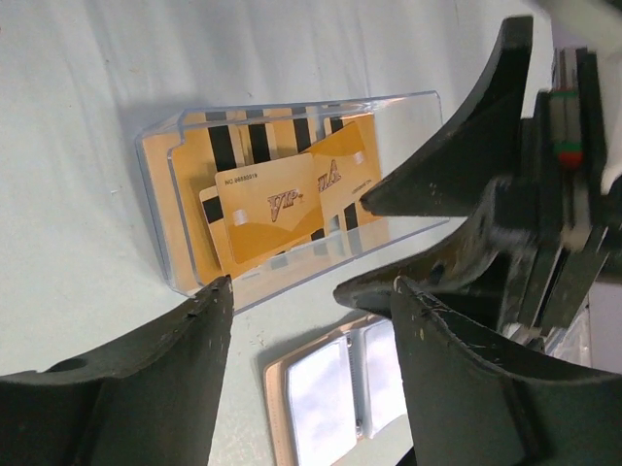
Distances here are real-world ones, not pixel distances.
Say how far the point at (596,242) is from the point at (441,193).
Answer:
9.4 cm
Say how far the point at (400,105) is from the point at (342,178).
Answer:
10.2 cm
Say how far the point at (458,290) is from the point at (402,280).
Answer:
3.5 cm
